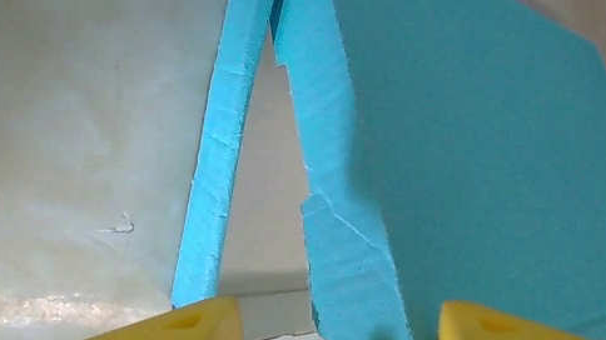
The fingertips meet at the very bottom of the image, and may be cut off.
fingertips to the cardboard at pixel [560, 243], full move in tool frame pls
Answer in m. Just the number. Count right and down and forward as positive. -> (0.068, 0.022, 0.054)
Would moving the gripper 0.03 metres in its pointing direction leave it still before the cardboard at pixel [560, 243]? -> yes
